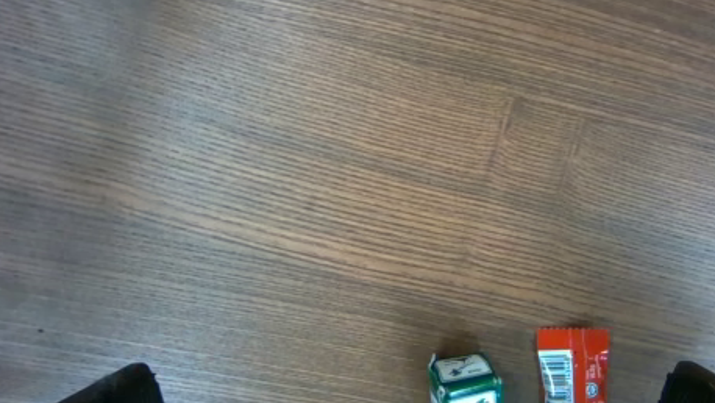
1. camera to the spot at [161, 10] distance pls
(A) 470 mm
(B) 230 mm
B
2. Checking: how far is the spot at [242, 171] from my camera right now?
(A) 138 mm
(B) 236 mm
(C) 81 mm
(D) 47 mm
B
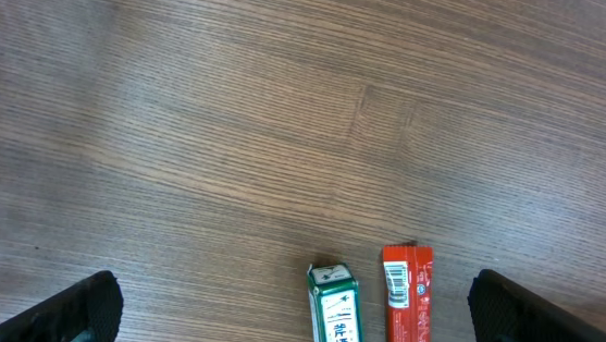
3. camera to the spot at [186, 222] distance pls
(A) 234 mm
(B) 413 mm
A
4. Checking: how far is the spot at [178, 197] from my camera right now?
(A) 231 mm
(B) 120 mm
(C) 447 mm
A
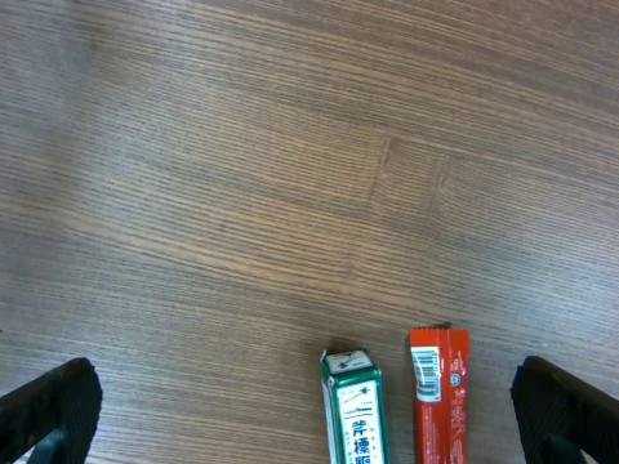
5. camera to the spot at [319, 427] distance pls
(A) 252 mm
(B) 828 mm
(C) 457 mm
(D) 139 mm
A
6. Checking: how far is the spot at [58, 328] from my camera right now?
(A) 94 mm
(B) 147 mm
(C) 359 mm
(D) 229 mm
D
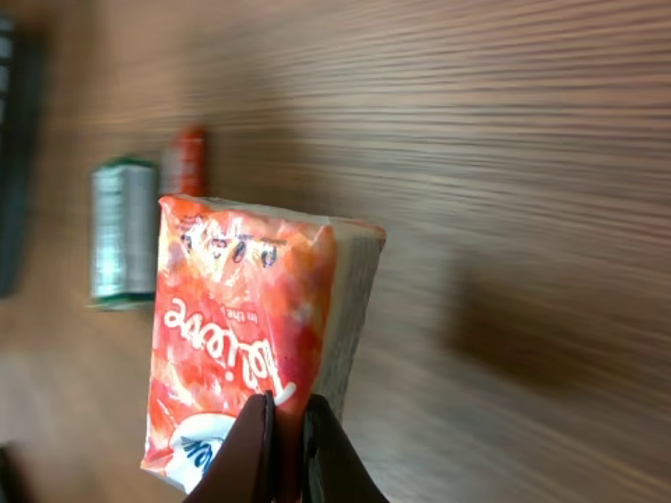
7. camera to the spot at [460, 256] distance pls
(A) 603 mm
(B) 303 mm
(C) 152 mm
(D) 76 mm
C
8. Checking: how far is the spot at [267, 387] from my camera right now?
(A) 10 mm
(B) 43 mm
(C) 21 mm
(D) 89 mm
D
